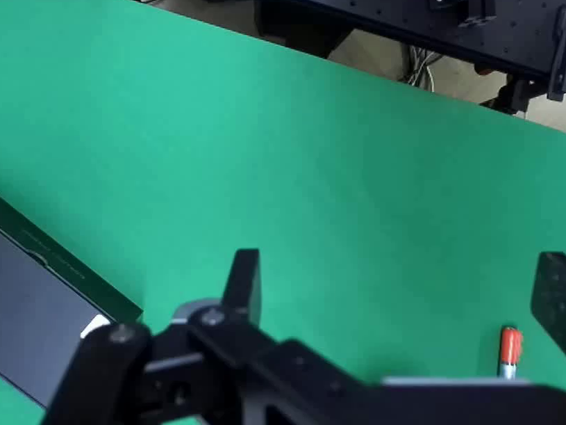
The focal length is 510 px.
In this picture, how far from the camera is the marker near x=510, y=350? Tell me briefly. Looks like 559 mm.
does the surface at x=551, y=309 sit closer to the lens than the surface at x=337, y=277 does
Write 1 for yes and 0 for no. 1
What depth does the camera see the surface at x=205, y=76 at? Tell me briefly. It's roughly 538 mm from the lens.
Tell me whether the surface at x=280, y=224 is closer to the camera than the surface at x=207, y=355. Write 1 for yes and 0 for no. 0
Estimate, in the real 3D scene, the distance from the surface at x=551, y=309 to the marker near x=510, y=350. Tell me briefly. ~466 mm
Which is farther from the spot the photo was taken from, the surface at x=254, y=268 or the surface at x=551, y=343? Tell me briefly. The farther one is the surface at x=551, y=343.
